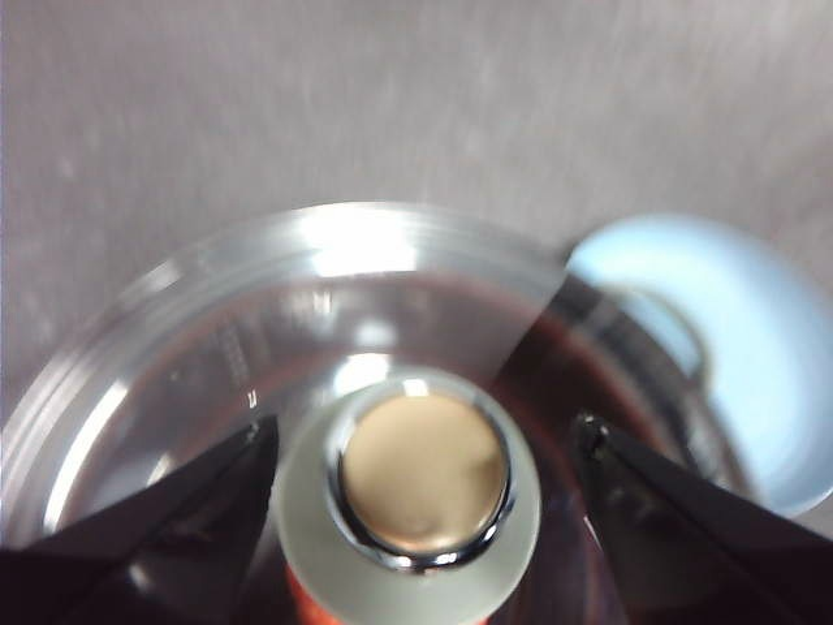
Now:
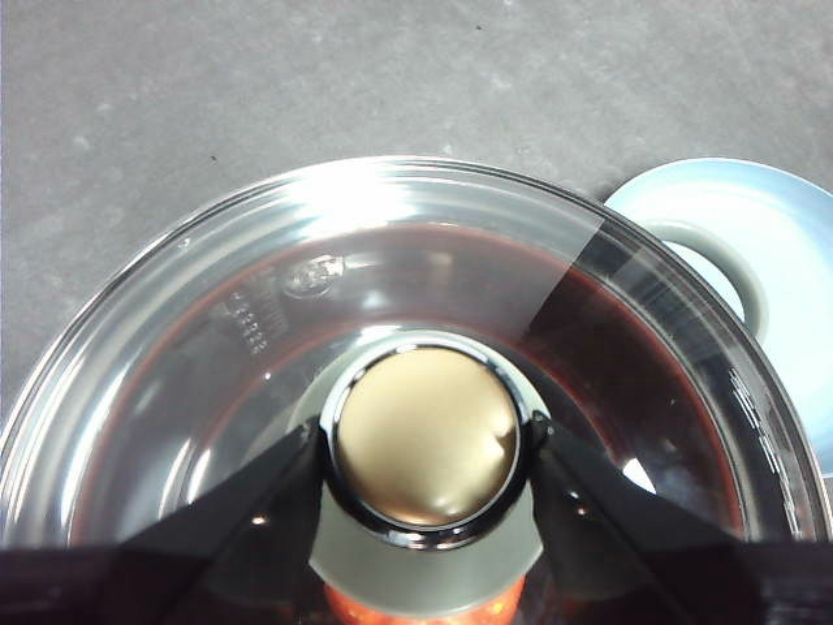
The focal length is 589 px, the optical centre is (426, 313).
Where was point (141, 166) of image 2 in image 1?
[126, 196]
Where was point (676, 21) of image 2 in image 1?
[636, 95]
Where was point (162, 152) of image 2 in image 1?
[147, 185]
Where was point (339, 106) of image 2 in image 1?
[324, 151]
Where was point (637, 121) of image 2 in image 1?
[601, 182]
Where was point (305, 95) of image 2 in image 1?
[291, 139]
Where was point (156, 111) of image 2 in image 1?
[144, 145]
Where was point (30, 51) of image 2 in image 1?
[20, 80]
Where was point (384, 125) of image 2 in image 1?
[367, 172]
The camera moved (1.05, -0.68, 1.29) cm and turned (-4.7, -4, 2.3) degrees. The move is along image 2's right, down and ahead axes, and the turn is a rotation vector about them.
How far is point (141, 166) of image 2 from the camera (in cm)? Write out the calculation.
Same point in image 1: (126, 196)
Lens distortion: small
Corrected for the turn = (126, 196) rotated by (4.7, 4, -2.3) degrees = (166, 161)
Parallax in x = 166 - 141 = 25 px
Pixels from centre = 166 - 426 = -260 px
Depth = (focal length * move right - pixels from centre * move ahead) / parallax = (589 * 1.05 - (-260) * 1.29) / 25 = (618.45 - (-335.4)) / 25 = 953.85 / 25 = 38.2 cm
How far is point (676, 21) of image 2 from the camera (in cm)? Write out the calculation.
Same point in image 1: (636, 95)
Lens distortion: small
Corrected for the turn = (636, 95) rotated by (4.7, 4, -2.3) degrees = (682, 21)
Parallax in x = 682 - 676 = 6 px, too small to triangulate
Estimated depth ≈ 46.3 cm
